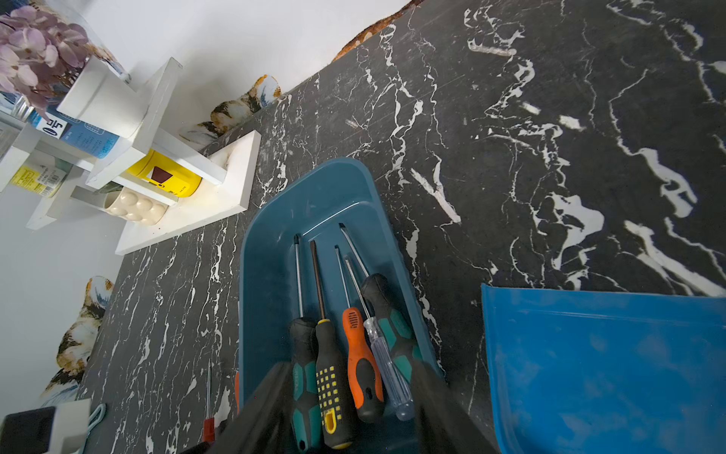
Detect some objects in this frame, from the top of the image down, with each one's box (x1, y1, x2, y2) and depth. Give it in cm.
1. pink flower: [46, 23, 88, 68], 25.1 cm
2. white flower pot: [57, 57, 148, 138], 27.8 cm
3. blue bottle: [28, 106, 119, 159], 34.4 cm
4. white shelf: [116, 131, 261, 255], 48.2 cm
5. yellow container: [128, 149, 201, 197], 46.3 cm
6. blue plastic tray: [239, 159, 438, 453], 29.5 cm
7. green black screwdriver: [339, 223, 422, 383], 19.2 cm
8. yellow black screwdriver: [310, 240, 357, 449], 20.3 cm
9. orange black screwdriver: [335, 246, 385, 423], 20.3 cm
10. clear handle screwdriver: [344, 257, 414, 421], 19.7 cm

